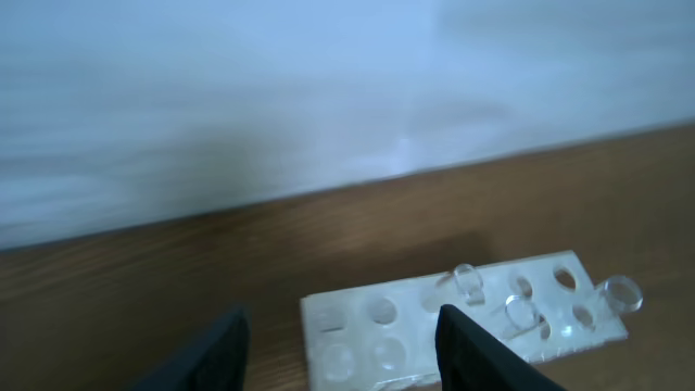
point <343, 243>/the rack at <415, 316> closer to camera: the rack at <415, 316>
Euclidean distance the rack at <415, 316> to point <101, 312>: 25.7 cm
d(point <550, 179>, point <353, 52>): 26.5 cm
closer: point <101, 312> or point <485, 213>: point <101, 312>
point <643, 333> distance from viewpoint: 28.8 cm
